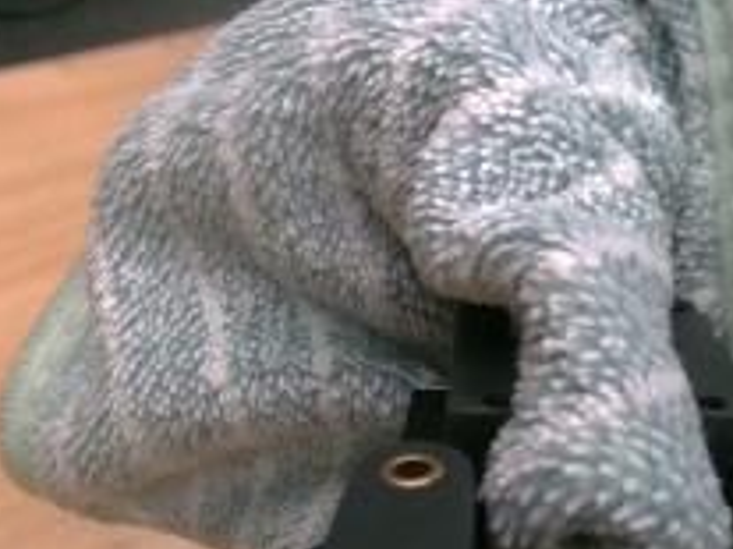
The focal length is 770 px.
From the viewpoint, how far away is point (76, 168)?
316 mm

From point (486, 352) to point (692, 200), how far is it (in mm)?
39

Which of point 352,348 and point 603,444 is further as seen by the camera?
point 352,348

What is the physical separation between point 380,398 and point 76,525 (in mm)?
145

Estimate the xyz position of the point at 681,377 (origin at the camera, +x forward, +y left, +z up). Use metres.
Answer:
(0.075, -0.032, -0.011)

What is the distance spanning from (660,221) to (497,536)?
0.140 ft

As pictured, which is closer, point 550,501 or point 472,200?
point 550,501

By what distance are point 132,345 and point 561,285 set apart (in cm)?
5.6

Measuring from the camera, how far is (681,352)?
87 mm

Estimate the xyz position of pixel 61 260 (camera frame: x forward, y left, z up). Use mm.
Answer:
(281, 101, 4)

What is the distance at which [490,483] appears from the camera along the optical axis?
72 mm

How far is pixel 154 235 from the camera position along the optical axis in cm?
10.7

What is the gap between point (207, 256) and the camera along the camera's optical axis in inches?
4.14

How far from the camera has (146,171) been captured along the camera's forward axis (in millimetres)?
106

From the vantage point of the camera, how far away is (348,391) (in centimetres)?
9.9

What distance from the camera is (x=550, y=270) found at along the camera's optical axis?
0.261 ft

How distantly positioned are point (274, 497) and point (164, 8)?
1.722 meters

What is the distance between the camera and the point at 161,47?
38.1cm

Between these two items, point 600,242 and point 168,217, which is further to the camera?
point 168,217

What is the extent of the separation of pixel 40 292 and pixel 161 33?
4.752 ft

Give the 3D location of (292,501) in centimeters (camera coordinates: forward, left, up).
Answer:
(10.7, 1.0, -3.1)
